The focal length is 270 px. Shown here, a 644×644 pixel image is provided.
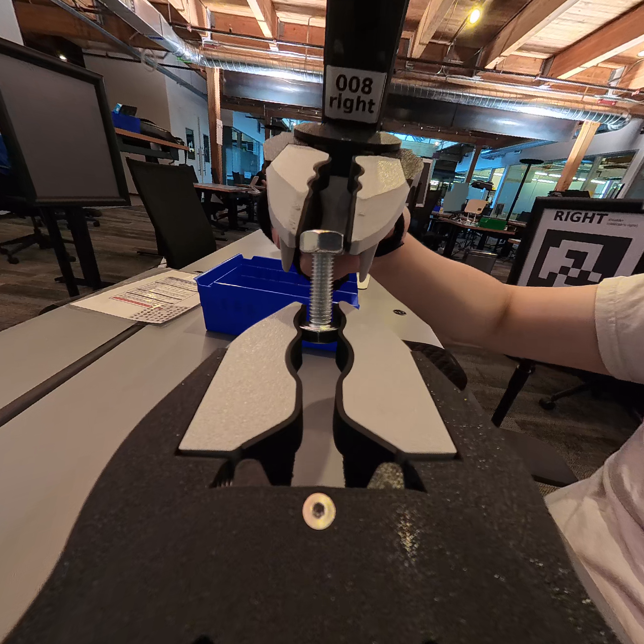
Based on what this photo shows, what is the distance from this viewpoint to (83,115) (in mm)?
683

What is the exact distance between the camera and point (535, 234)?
675 millimetres

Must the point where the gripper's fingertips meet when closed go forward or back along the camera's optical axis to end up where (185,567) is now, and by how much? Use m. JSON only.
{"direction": "back", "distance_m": 0.102}

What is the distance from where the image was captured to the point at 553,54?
426.7 centimetres

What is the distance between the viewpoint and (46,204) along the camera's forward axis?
0.652m

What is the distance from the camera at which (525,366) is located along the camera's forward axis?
0.678 meters

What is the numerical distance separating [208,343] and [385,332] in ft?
1.403

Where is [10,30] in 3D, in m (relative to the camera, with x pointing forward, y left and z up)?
(3.507, 4.046, 3.781)

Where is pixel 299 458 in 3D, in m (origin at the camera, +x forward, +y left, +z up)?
(0.296, 0.024, -0.150)

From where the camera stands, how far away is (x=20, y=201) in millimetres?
2331

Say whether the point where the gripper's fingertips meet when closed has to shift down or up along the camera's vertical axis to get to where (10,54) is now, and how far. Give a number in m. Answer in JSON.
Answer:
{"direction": "up", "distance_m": 0.536}

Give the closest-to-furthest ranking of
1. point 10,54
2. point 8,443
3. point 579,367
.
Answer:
point 8,443, point 579,367, point 10,54

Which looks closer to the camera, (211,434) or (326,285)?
(211,434)

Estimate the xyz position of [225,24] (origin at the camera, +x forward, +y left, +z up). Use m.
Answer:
(4.580, 1.629, 5.035)

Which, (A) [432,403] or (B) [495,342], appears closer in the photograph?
(A) [432,403]

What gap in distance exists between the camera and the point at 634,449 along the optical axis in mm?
285

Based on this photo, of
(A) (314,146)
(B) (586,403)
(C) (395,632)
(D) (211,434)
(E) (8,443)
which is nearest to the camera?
(C) (395,632)

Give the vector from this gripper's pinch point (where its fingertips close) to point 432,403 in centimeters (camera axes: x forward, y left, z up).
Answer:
(-6.8, -3.2, -3.1)

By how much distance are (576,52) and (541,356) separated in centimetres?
639.6

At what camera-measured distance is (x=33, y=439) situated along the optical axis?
275 millimetres

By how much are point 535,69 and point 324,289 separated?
6.967m

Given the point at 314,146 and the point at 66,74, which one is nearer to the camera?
the point at 314,146

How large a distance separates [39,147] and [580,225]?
48.50 inches

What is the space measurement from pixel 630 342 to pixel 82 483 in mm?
536

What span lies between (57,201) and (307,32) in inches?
231.49

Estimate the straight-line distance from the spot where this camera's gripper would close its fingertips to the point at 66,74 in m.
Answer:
0.966

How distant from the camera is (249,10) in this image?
4274 millimetres
